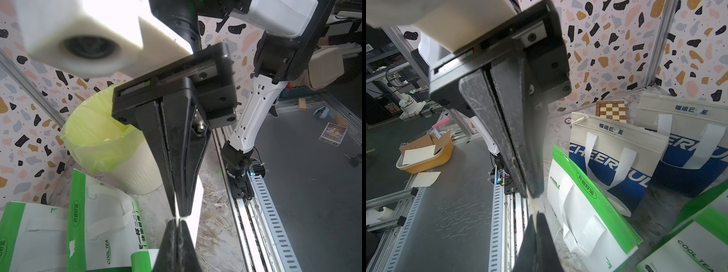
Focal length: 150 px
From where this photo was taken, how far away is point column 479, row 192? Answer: 58.9 cm
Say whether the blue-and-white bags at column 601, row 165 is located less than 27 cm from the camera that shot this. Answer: No
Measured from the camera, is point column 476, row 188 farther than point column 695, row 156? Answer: Yes
